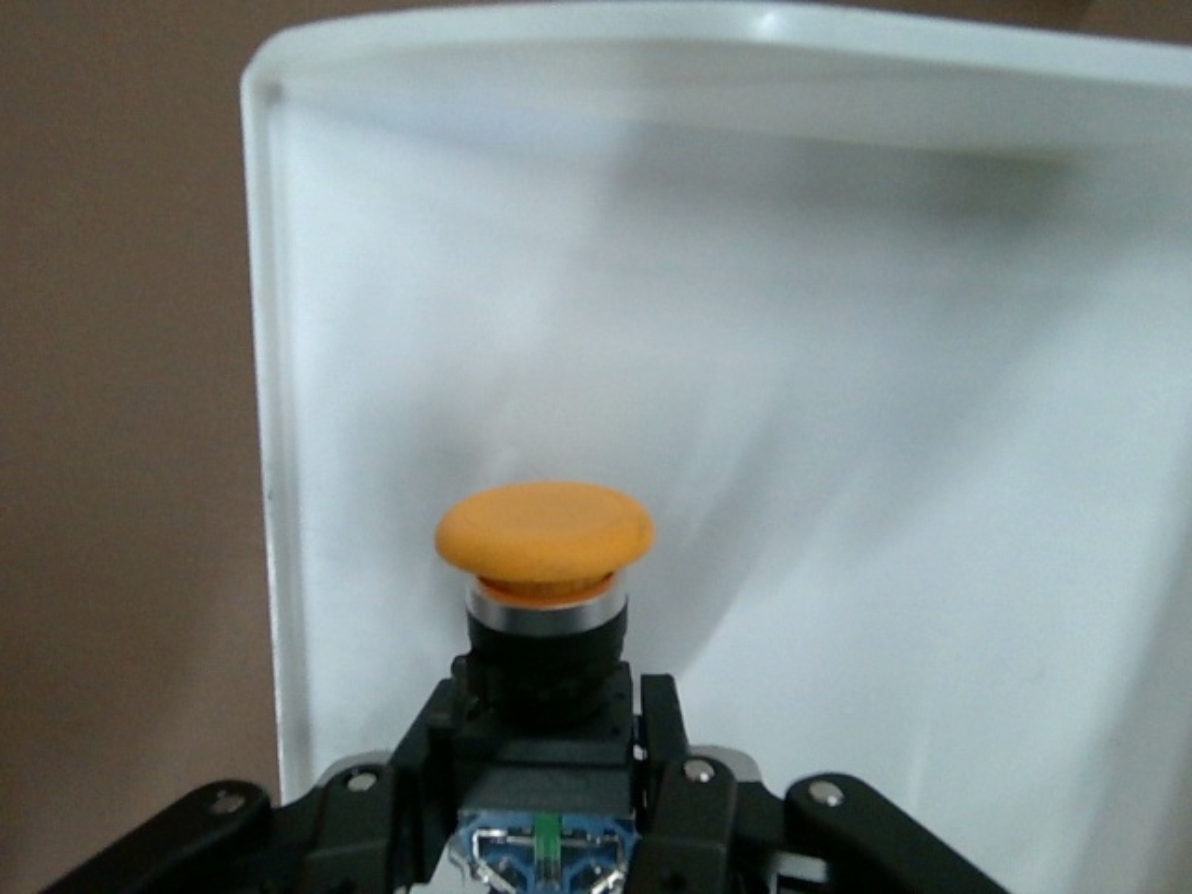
[request] Quick check: width of the yellow-orange cap? Tell me briefly.
[reply] Probably around 3.9 cm.
